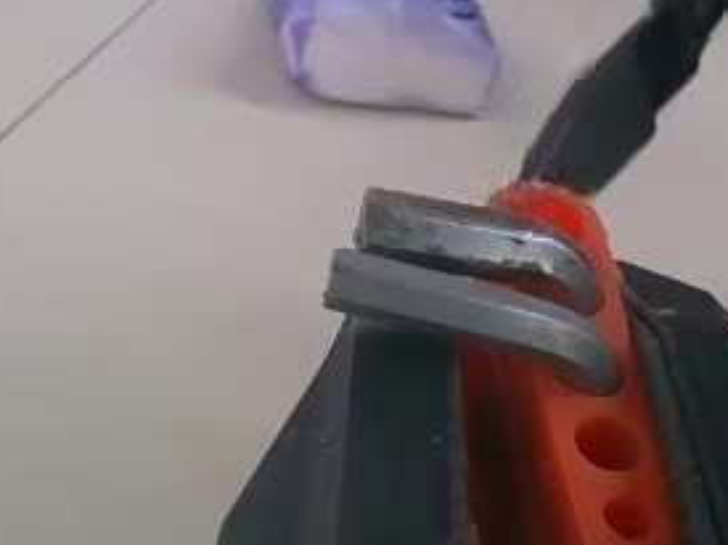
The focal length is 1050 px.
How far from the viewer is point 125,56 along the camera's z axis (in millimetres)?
460

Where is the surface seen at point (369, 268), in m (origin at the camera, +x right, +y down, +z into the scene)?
(0.000, 0.000, 0.075)

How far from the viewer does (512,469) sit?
0.074 meters

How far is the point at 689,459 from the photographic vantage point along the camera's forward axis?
6.7cm

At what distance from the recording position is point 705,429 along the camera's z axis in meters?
0.067

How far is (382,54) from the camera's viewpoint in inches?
17.37

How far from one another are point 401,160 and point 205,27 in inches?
5.17

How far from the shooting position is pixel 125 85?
0.439 meters

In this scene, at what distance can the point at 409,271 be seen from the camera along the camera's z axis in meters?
0.076

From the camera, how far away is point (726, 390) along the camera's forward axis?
0.232 ft

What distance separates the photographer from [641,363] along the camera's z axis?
7.5 centimetres

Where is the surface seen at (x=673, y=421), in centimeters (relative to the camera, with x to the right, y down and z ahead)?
(2.1, 1.0, 7.0)

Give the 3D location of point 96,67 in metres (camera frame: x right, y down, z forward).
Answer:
(-0.113, -0.088, 0.447)
